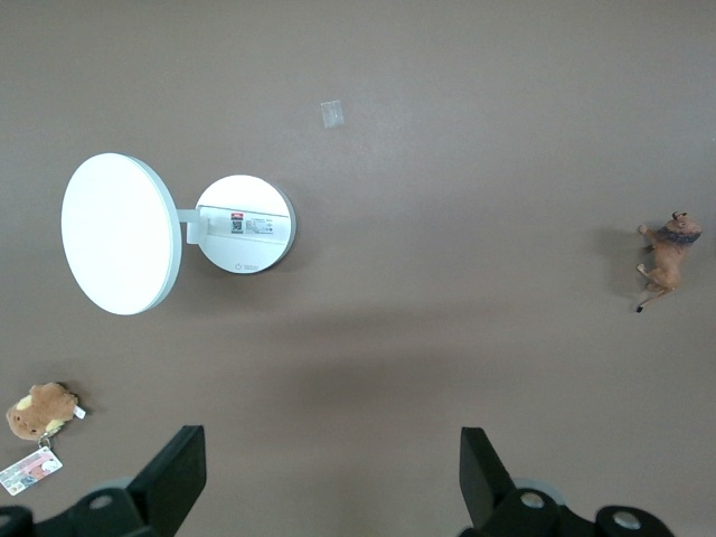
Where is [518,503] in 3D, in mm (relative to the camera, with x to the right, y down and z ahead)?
(38, 56, 103)

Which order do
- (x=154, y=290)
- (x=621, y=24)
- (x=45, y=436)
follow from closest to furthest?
(x=154, y=290) → (x=621, y=24) → (x=45, y=436)

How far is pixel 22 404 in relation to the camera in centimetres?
54.8

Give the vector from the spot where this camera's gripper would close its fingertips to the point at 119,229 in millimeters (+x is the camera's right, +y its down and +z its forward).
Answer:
(-163, -93, 144)

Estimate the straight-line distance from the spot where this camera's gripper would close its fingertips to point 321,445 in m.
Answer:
0.460

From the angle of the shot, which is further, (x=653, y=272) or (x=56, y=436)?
(x=56, y=436)

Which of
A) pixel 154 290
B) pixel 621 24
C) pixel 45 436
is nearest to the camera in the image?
pixel 154 290

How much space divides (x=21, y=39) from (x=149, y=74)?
0.155 m

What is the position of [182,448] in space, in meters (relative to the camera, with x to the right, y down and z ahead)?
(-0.055, 0.053, 0.132)

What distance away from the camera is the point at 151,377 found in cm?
57.7

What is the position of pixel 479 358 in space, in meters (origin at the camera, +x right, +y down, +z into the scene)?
(0.155, 0.112, 0.569)

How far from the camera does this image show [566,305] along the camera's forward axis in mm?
559

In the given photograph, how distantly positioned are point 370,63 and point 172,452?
0.501 m

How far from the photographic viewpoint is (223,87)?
0.525m

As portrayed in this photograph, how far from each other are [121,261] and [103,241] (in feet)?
0.071

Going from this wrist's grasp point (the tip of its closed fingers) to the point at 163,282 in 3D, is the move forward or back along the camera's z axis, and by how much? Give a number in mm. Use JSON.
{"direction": "forward", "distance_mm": 136}

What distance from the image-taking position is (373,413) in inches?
22.88

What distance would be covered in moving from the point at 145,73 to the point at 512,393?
0.617 meters

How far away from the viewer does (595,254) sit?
550mm

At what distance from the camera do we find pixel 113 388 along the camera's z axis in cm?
57.9

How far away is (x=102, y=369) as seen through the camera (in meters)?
0.576

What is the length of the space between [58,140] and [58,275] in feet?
0.562

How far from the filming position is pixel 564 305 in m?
0.559

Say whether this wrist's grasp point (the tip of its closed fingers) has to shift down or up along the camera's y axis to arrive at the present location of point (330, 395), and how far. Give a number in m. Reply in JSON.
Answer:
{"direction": "down", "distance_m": 0.101}

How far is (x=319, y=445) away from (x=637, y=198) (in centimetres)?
52.2

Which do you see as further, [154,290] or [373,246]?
[373,246]
